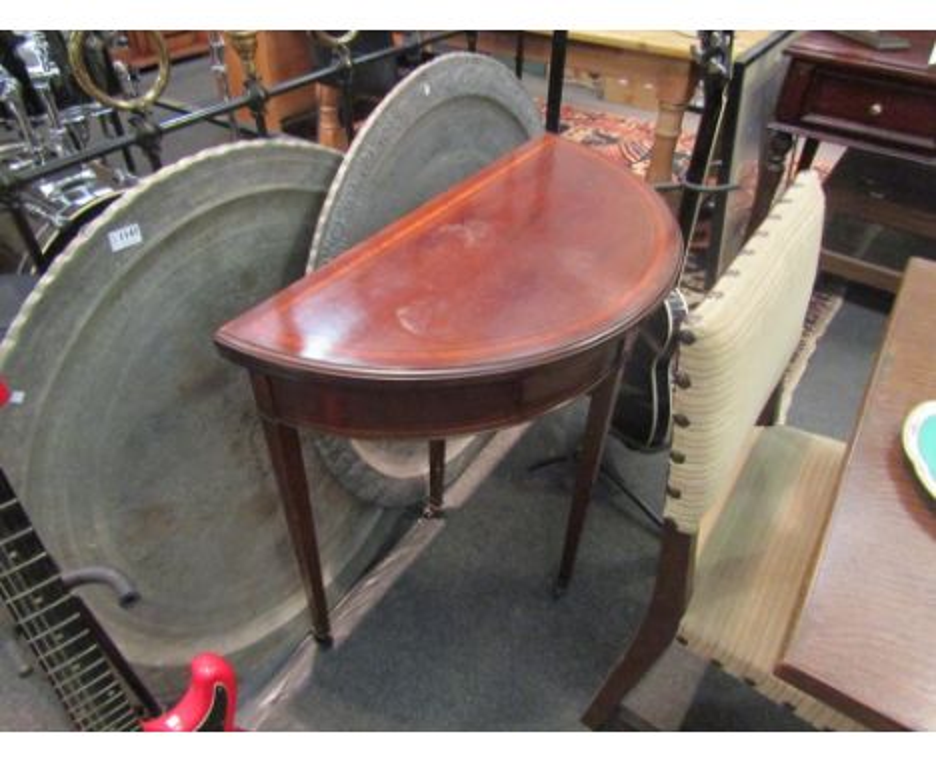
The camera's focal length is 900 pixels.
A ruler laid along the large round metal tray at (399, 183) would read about 77cm.
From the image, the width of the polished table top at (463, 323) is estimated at 61cm.
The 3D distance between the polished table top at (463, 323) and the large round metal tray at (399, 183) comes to 42cm.
